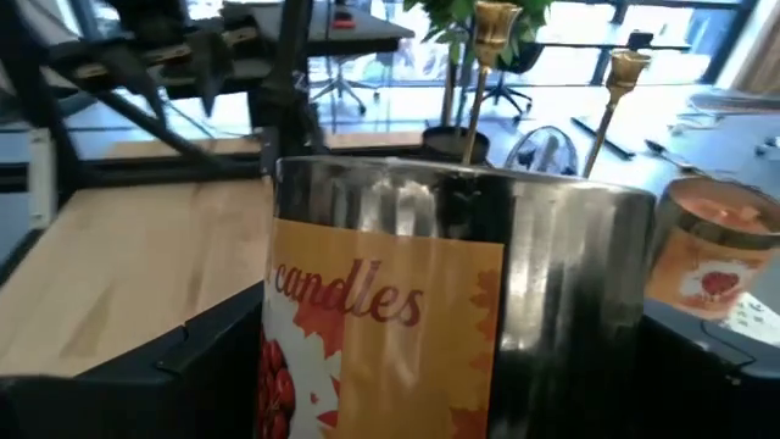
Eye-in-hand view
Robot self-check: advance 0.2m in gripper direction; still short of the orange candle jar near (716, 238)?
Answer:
Nope
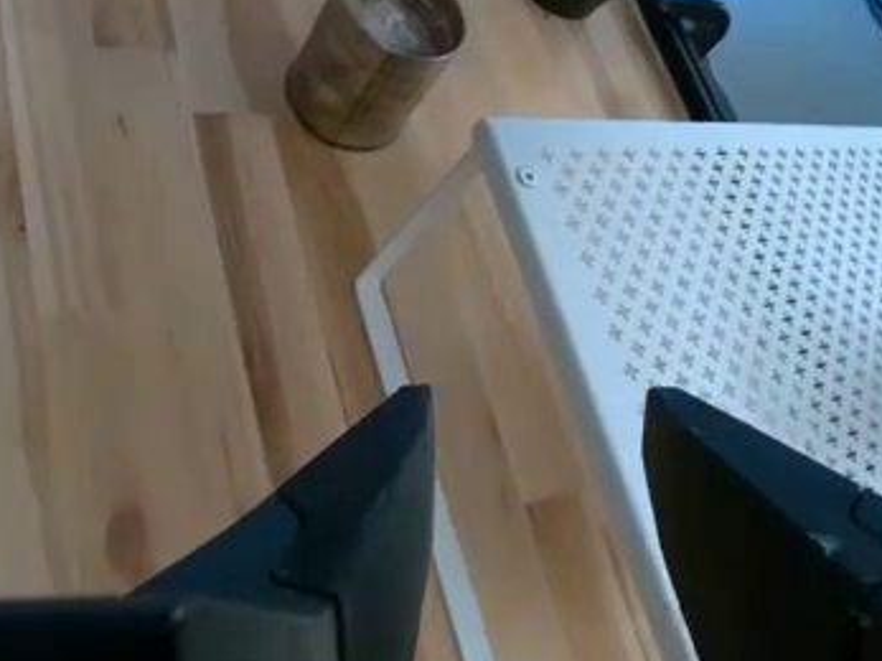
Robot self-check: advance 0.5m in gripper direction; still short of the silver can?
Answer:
Nope
